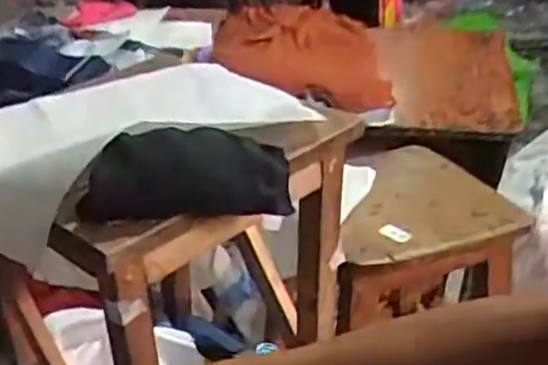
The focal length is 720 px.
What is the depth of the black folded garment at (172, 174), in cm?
56.7
